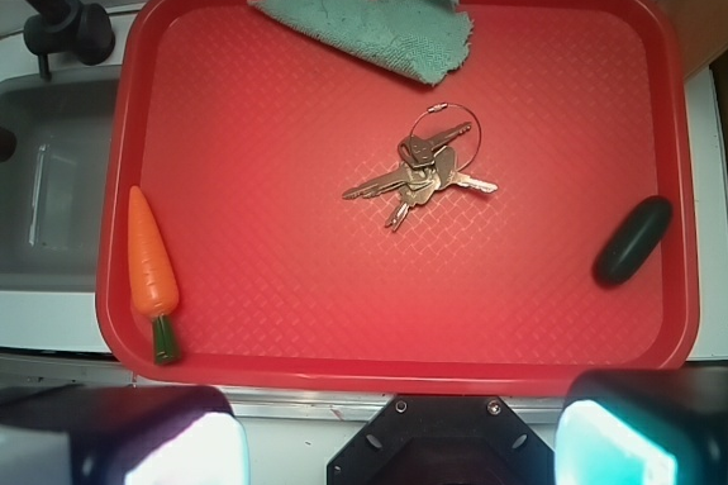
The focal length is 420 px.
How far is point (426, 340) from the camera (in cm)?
29.1
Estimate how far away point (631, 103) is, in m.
0.304
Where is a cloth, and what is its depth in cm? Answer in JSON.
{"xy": [375, 19], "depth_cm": 30.2}
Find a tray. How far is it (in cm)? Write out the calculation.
Position in the image: (253, 318)
Opposite edges: (109, 173), (690, 188)
Span in the image = √((690 - 109)² + (188 - 173)²) = 581 px
Physical span ≈ 42.0 cm
Distance = focal length · physical span / span in the image = 420 · 42.0 / 581 = 30.4 cm
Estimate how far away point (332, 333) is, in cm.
29.4
